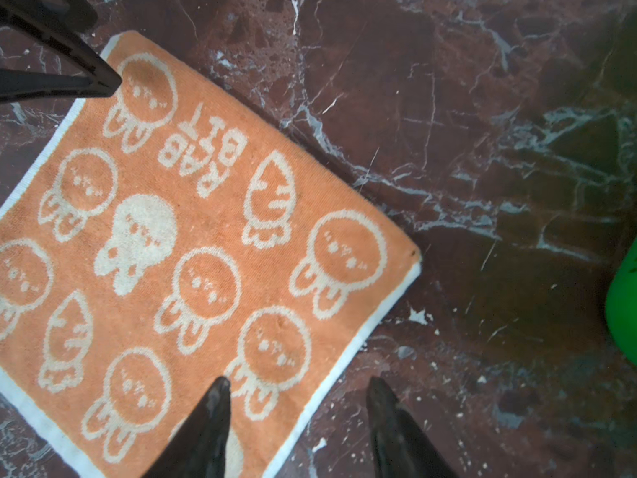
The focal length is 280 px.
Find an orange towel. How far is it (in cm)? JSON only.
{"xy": [178, 256], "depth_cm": 19.7}
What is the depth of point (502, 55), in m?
0.199
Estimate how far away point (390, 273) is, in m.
0.174
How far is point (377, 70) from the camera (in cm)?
20.6
